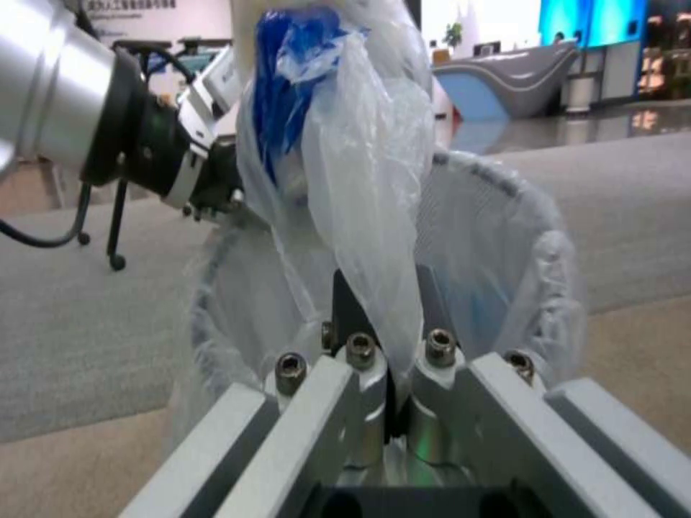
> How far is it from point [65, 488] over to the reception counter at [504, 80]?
That's roughly 6.37 meters.
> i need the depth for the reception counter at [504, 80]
Around 5.59 meters.
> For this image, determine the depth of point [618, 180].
Maybe 1.88 meters.
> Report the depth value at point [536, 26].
About 5.11 meters from the camera.
